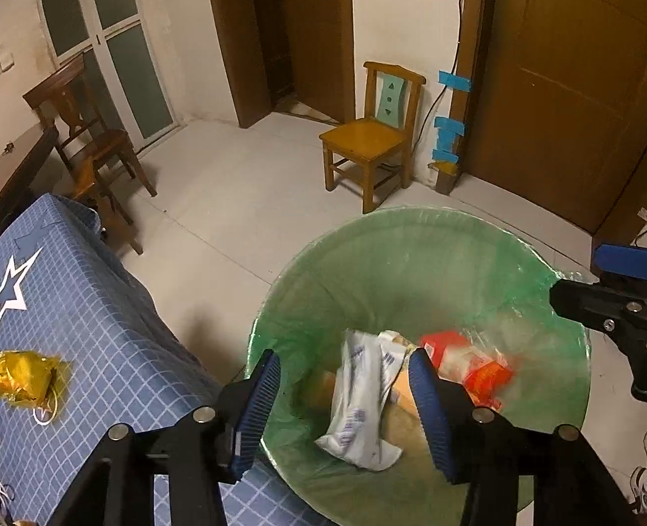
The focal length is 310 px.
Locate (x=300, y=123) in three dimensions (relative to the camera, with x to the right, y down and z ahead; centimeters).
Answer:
(-15.2, -86.8, 176.0)

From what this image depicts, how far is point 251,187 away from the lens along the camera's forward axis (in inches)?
55.08

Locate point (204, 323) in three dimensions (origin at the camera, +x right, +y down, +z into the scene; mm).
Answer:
(-414, 204, 986)

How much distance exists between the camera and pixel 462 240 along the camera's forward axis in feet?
0.78

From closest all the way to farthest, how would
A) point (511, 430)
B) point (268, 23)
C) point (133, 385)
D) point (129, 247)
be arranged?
point (511, 430), point (133, 385), point (129, 247), point (268, 23)

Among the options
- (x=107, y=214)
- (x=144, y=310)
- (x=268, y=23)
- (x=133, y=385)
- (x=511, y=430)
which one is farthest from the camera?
(x=268, y=23)

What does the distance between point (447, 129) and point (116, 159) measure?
1.97 meters

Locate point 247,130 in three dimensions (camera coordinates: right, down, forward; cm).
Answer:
(-49.4, -84.9, 178.7)

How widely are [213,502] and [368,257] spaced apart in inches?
8.69

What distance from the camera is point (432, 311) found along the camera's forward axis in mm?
287

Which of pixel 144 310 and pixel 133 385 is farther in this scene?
pixel 144 310

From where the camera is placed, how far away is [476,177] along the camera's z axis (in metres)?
1.32

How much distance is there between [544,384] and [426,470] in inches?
4.71

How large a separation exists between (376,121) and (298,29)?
95.1 cm

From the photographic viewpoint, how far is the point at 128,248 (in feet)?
4.10

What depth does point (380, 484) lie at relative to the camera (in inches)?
6.59

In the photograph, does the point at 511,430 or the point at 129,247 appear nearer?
the point at 511,430

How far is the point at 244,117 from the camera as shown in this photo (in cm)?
176.4

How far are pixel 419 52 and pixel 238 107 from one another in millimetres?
1217

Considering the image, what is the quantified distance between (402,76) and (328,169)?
1.595ft

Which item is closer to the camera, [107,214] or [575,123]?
[575,123]

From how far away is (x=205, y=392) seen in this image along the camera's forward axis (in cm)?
17.9

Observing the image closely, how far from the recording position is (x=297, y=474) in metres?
0.14
